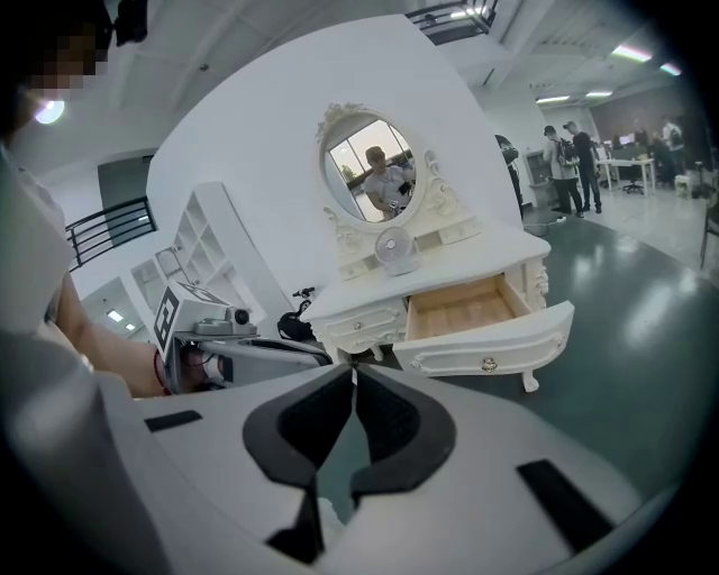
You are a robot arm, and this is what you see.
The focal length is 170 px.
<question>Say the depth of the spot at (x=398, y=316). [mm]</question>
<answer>Somewhere near 614 millimetres.</answer>
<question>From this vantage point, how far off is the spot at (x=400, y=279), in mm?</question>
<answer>About 619 millimetres.</answer>
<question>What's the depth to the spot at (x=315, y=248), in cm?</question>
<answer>About 107.8 centimetres.</answer>
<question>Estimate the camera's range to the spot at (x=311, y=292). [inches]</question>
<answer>Estimated at 48.0 inches.</answer>
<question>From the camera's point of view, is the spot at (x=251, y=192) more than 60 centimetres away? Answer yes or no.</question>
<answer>yes</answer>
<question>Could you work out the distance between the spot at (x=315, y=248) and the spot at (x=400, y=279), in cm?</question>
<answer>Approximately 67.0 centimetres.</answer>
